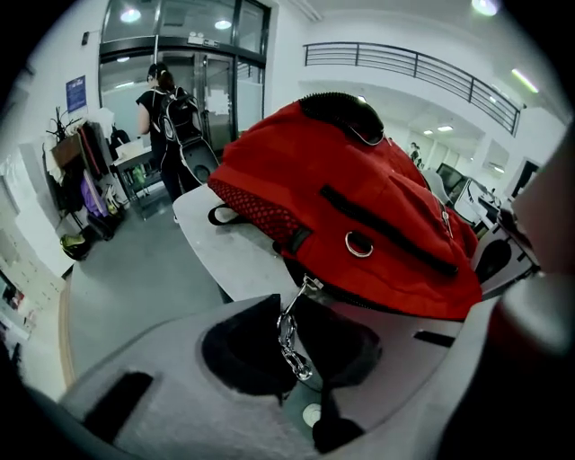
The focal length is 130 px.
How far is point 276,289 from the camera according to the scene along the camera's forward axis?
0.119 metres

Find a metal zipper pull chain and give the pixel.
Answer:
[289, 339]

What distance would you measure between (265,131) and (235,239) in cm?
12.4

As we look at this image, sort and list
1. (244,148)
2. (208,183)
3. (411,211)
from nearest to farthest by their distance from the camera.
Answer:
(411,211) → (244,148) → (208,183)

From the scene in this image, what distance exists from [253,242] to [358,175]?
0.427ft

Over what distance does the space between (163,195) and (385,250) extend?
101.81 inches

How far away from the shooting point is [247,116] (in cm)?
273.5

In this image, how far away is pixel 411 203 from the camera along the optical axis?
102 mm

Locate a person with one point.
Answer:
[155, 111]

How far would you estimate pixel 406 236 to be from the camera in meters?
0.105

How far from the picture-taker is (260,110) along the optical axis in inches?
114.34

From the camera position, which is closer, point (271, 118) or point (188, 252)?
point (271, 118)

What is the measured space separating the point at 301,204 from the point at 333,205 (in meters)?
0.032

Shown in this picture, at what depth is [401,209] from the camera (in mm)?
103

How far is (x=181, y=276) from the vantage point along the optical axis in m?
0.911

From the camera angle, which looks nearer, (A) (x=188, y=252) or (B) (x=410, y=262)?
(B) (x=410, y=262)

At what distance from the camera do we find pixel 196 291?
0.848 meters

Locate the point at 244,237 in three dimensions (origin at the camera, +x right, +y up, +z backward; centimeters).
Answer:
(-5.1, -0.9, -15.9)

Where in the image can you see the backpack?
[377, 207]

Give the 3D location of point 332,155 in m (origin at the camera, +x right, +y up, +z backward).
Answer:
(0.042, 0.068, -0.112)
